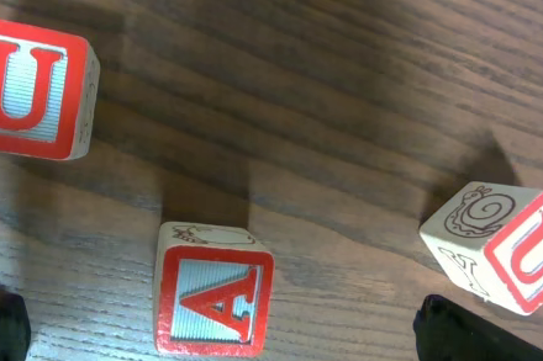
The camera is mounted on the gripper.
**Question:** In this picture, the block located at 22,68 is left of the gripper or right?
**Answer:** Left

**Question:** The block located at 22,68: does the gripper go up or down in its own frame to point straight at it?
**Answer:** Up

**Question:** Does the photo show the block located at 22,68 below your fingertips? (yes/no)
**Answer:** No

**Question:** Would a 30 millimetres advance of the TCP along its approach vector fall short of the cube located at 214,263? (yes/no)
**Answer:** No

